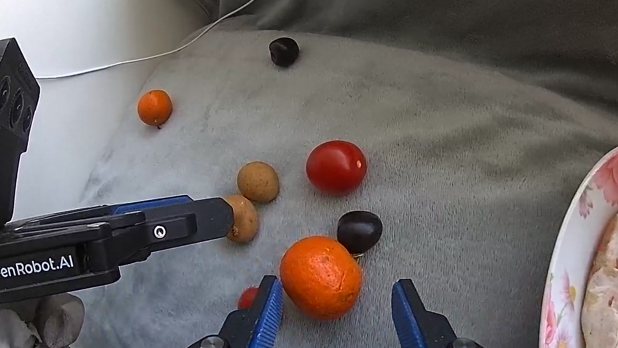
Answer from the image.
width (the bigger red tomato)	3 centimetres.
width across the mandarin	3 centimetres.
more distant of the mandarin / the kumquat	The kumquat.
camera proximity the bigger red tomato vs the flowered plate	The flowered plate.
estimated depth of the dark plum	15 centimetres.
